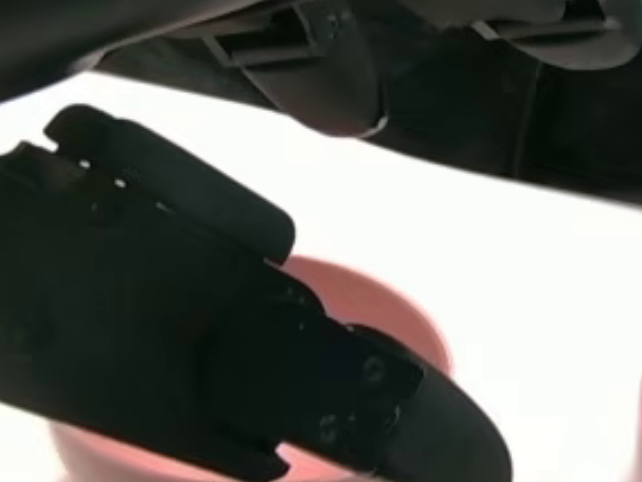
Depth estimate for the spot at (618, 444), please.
34.6 centimetres

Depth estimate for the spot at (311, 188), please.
51.8 centimetres

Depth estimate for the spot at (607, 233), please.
52.5 centimetres

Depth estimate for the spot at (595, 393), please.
37.6 centimetres

